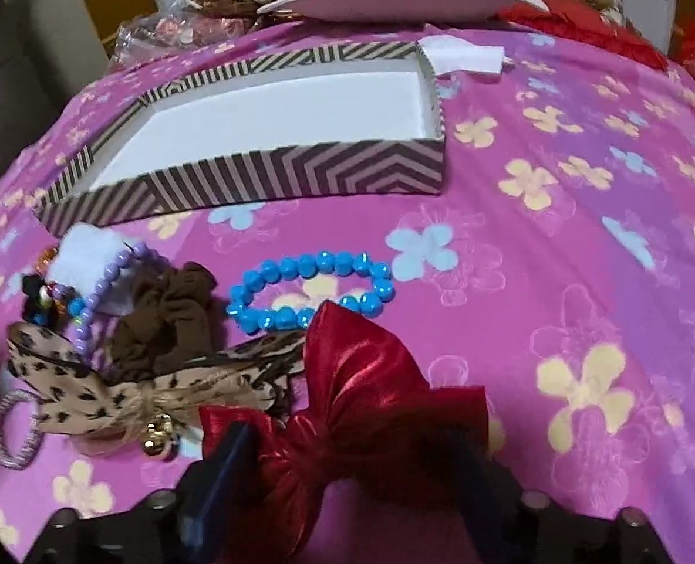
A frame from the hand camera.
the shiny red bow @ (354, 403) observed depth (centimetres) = 11
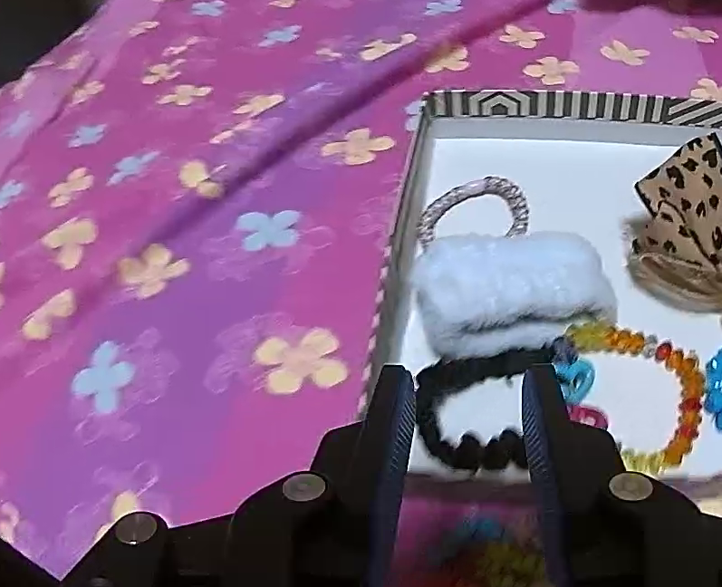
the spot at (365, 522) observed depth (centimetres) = 8
